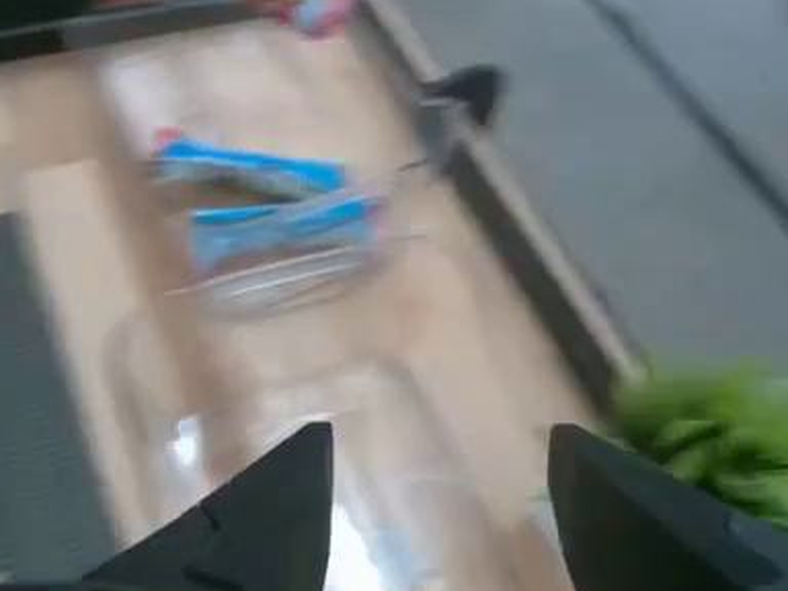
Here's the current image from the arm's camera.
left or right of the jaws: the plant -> right
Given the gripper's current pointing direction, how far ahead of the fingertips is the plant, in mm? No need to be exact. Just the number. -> 140
